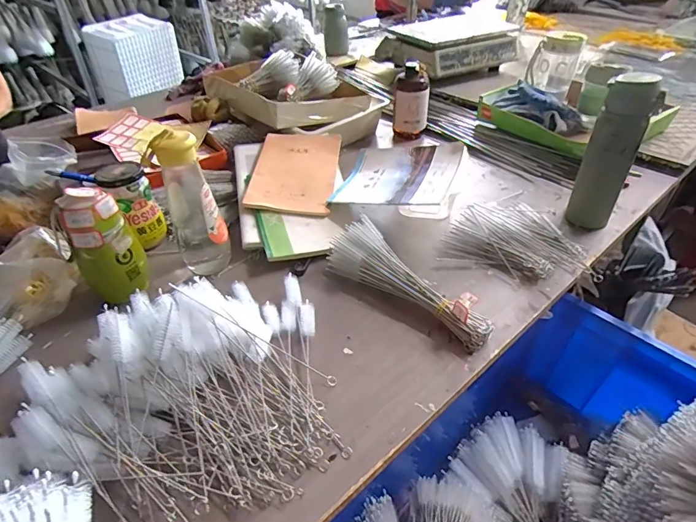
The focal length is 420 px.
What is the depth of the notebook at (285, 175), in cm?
75.0
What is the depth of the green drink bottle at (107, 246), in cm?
54.2
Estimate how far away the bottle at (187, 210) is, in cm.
57.9
